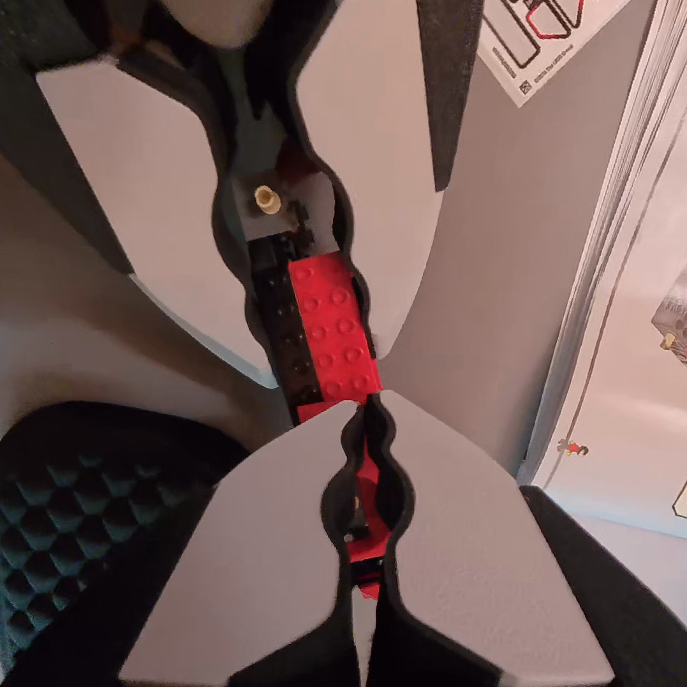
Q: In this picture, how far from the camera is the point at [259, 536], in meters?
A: 0.081 meters, roughly.
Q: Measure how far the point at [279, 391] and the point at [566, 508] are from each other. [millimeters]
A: About 126 millimeters apart.
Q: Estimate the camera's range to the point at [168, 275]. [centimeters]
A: Depth: 13.1 centimeters.
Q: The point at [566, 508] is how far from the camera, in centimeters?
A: Looks like 19.2 centimeters.
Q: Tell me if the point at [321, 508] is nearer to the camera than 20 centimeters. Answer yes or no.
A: Yes.
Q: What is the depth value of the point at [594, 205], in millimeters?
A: 191 millimeters.
